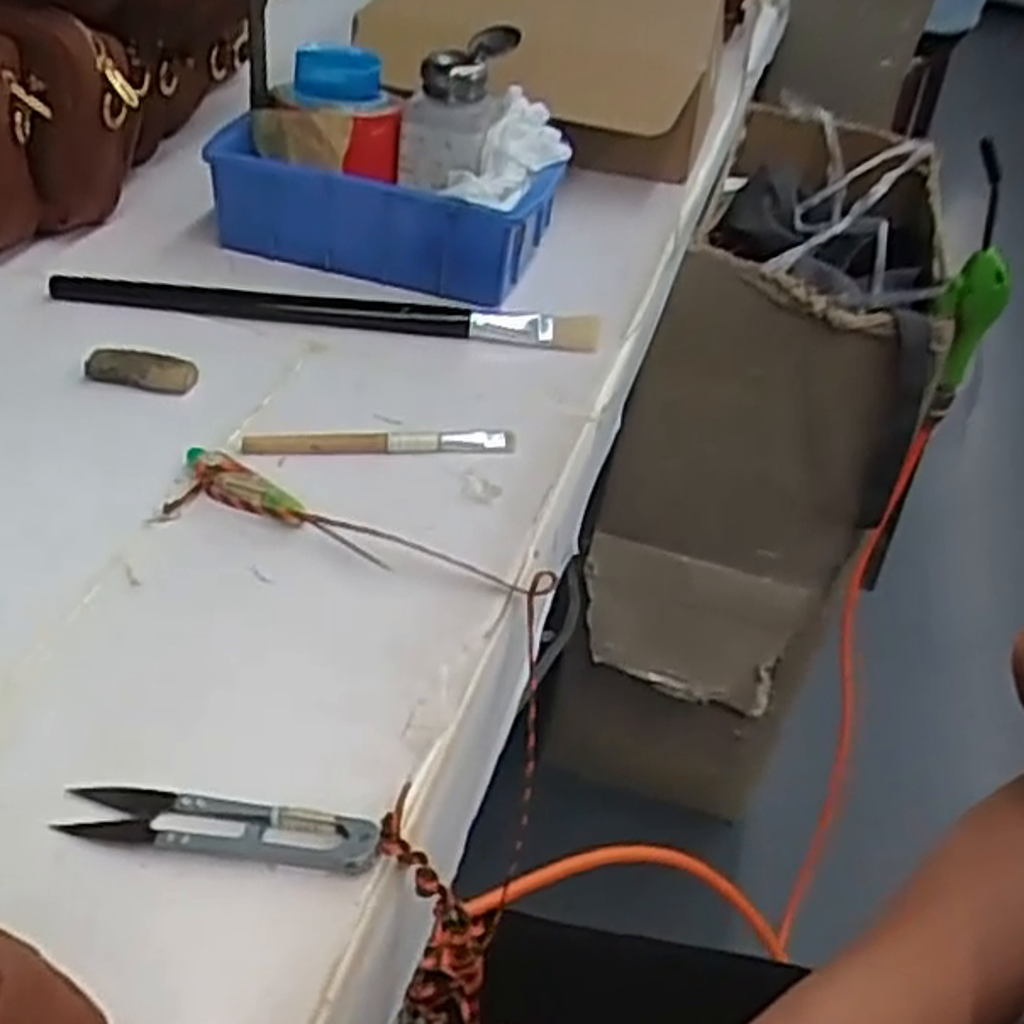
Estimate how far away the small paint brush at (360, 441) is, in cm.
51.5
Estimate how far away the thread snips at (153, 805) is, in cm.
35.3
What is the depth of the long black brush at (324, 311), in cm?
60.0
